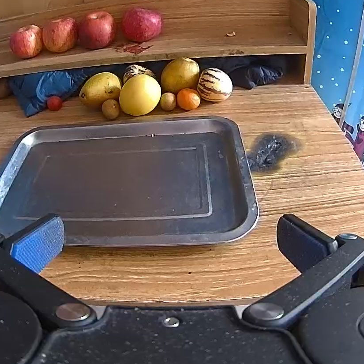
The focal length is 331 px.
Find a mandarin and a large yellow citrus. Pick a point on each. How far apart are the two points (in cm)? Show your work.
Mandarin: pixel (188, 99), depth ≈ 46.4 cm
Large yellow citrus: pixel (140, 93), depth ≈ 45.3 cm
Difference across the image ≈ 6.7 cm
Depth difference = 46.4 − 45.3 = 1.1 cm
Distance = √(difference across the image² + depth difference²) = √(6.7² + 1.1²) = 6.8 cm
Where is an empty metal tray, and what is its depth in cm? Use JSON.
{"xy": [7, 172], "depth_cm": 38.1}
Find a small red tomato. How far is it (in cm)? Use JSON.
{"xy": [53, 103], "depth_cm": 51.0}
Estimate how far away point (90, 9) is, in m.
0.556
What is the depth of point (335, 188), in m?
0.320
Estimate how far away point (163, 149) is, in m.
0.408
